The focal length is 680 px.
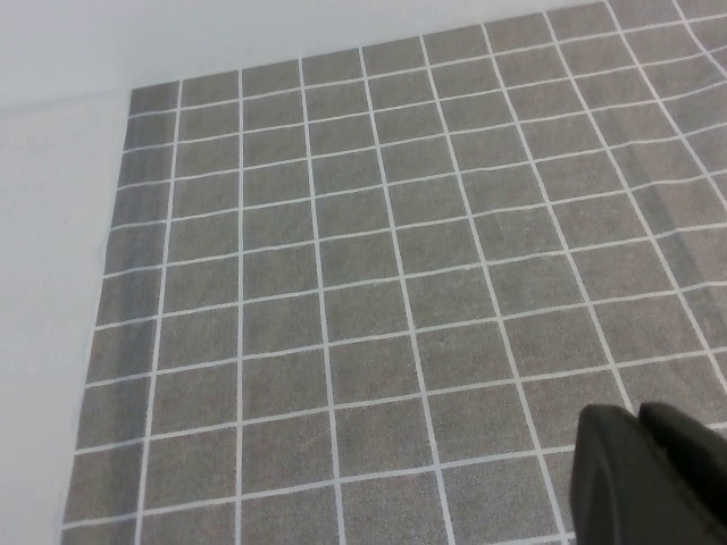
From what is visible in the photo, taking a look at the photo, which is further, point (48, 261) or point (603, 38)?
point (603, 38)

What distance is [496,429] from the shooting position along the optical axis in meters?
0.35

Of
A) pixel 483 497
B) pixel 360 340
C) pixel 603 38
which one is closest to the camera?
pixel 483 497

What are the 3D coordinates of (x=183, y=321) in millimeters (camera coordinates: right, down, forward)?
(-109, 24, 426)

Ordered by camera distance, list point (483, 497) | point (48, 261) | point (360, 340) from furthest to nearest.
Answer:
point (48, 261)
point (360, 340)
point (483, 497)

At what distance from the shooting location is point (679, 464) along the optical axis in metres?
0.09

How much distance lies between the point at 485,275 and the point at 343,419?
0.13 meters

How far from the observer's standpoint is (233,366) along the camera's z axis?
400 mm

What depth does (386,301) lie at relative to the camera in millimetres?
416

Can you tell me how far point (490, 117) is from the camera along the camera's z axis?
1.680 ft

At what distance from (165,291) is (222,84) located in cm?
22.4

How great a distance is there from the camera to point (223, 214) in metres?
0.48

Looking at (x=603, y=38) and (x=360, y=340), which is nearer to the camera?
(x=360, y=340)

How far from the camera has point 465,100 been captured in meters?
0.53

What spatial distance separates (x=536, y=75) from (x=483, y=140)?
85mm

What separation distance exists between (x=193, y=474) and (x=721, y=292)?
0.31 meters

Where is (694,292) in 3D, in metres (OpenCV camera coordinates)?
(0.190, 0.006, 0.392)

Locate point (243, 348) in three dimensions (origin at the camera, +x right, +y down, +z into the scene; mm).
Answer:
(-69, 39, 407)

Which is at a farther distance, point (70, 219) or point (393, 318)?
point (70, 219)

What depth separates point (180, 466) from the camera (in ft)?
1.19

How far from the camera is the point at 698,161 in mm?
456

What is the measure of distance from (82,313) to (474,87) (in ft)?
1.09

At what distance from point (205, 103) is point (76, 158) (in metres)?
0.11
